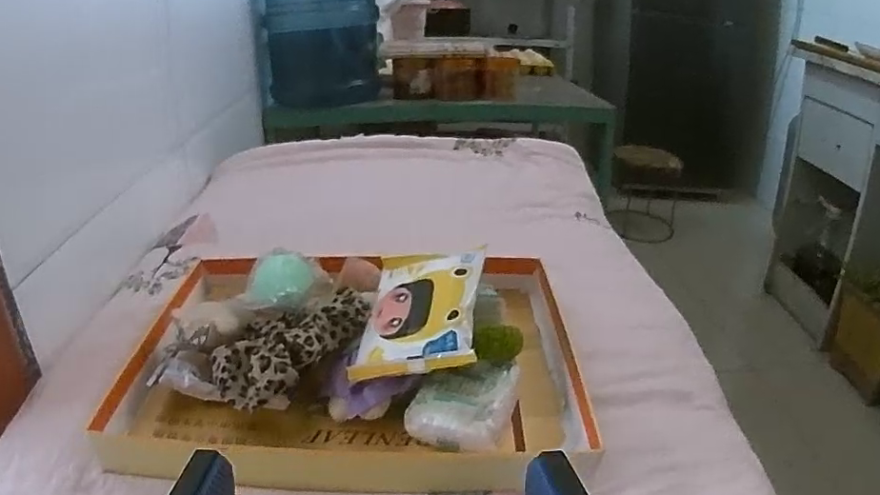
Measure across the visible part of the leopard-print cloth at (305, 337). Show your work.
Actual span ~ 11.3 cm
Endpoints: (220, 392), (369, 297)
Span in the image = sqrt((369 - 220)**2 + (392 - 297)**2) = 177 px
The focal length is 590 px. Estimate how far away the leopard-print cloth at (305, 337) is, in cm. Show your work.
Distance = focal length * actual span / span in the image = 590 * 11.3 / 177 = 37.7 cm
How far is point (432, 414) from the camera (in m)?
0.339
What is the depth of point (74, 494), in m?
0.310
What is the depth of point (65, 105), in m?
0.470
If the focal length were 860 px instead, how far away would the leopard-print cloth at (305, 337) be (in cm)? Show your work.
Distance = focal length * actual span / span in the image = 860 * 11.3 / 177 = 54.9 cm
